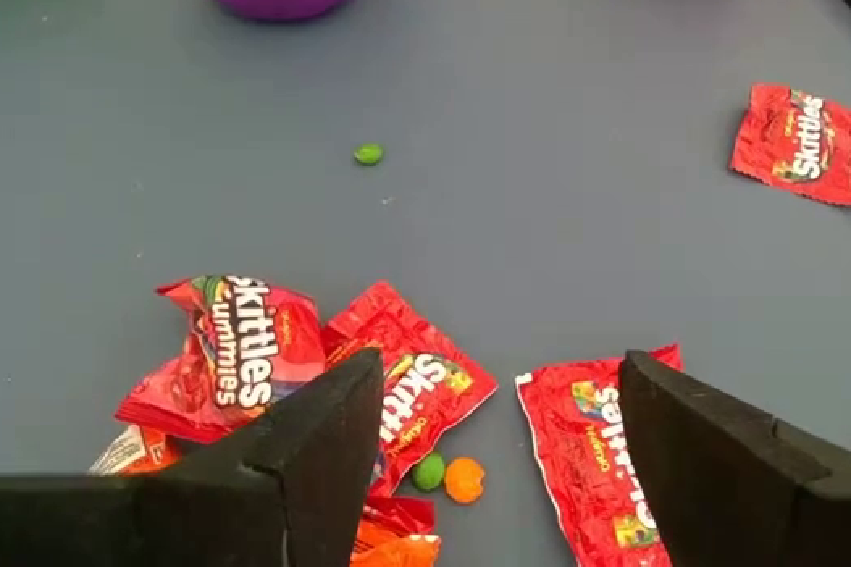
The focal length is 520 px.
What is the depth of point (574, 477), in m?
0.201
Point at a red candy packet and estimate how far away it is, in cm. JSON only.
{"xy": [803, 138], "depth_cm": 30.2}
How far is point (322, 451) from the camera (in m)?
0.068
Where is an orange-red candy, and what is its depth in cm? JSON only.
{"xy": [462, 480], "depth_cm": 20.0}
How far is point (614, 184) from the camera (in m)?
0.291
